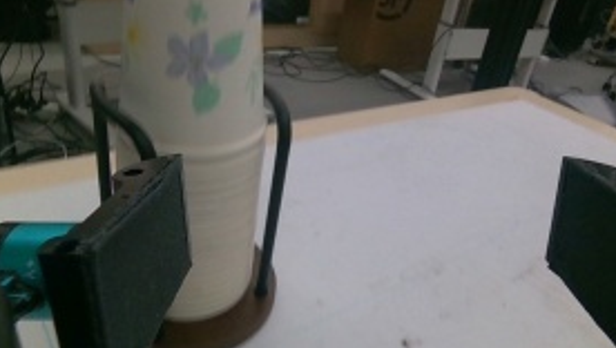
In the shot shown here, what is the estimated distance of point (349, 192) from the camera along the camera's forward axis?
0.42 meters

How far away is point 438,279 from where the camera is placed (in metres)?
0.34

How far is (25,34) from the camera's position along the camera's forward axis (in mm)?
2438

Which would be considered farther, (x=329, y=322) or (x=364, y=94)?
(x=364, y=94)

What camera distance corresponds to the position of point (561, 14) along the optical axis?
12.118ft

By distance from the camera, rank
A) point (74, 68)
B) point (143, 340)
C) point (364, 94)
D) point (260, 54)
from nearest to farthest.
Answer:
1. point (143, 340)
2. point (260, 54)
3. point (74, 68)
4. point (364, 94)

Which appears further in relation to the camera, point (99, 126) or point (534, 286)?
point (534, 286)

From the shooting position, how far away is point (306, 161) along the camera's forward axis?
0.46 m

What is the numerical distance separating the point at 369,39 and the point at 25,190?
8.080 ft

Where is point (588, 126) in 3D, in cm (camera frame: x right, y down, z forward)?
(38.5, -6.6, 65.0)

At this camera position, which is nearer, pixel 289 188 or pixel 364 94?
pixel 289 188

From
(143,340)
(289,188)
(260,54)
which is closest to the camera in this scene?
(143,340)

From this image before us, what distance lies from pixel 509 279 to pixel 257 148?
0.732ft

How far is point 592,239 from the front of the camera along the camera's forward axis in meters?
0.09

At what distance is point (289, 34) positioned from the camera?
292.2 cm

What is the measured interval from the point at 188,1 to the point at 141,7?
0.02m

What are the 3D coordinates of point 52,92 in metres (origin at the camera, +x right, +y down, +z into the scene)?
(-0.967, -0.309, 1.868)

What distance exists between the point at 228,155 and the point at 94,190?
205 millimetres

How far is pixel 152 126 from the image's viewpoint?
8.07 inches

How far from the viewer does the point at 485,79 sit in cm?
150.3

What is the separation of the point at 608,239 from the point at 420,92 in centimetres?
244.3

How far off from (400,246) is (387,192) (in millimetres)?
75

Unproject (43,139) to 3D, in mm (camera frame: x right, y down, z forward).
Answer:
(-871, -114, 1624)
